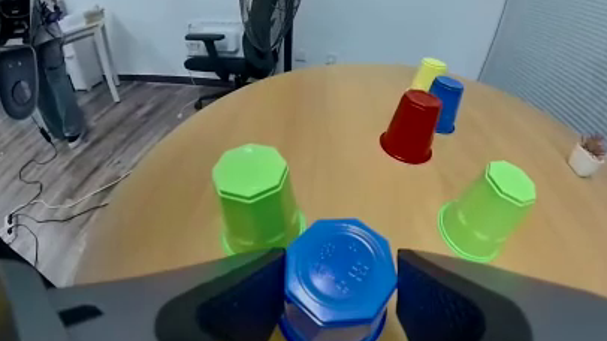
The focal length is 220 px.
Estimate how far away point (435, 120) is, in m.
0.252
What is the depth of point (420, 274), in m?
0.074
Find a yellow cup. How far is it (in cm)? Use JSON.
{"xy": [432, 68], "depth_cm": 39.3}
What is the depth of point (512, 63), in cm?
112.6
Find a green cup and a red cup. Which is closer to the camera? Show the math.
Green cup: at (476, 225), depth ≈ 16.6 cm
Red cup: at (410, 133), depth ≈ 25.9 cm
Compare the depths: 16.6 < 25.9
Closer to the camera: green cup
